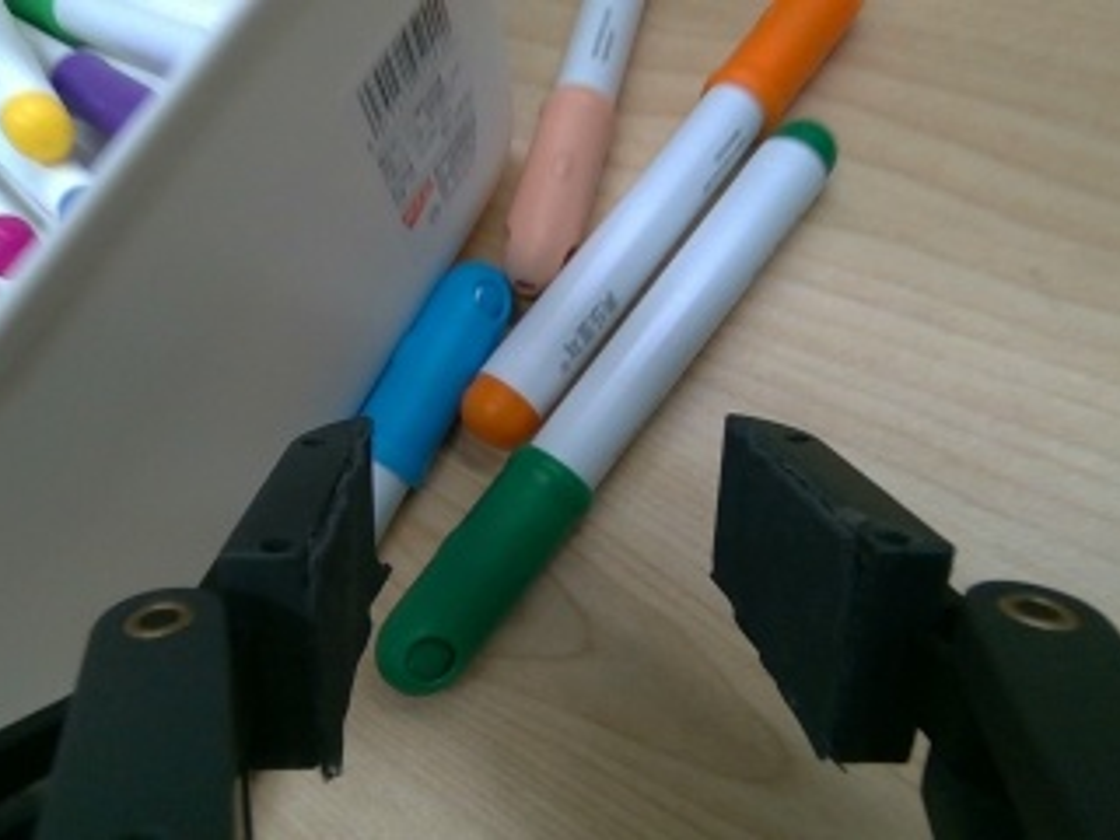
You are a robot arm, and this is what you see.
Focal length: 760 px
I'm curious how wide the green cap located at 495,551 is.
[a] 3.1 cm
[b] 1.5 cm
b
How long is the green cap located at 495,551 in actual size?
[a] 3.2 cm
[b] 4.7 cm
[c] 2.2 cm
b
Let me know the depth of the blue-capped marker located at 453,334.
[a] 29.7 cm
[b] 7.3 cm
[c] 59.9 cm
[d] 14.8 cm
d
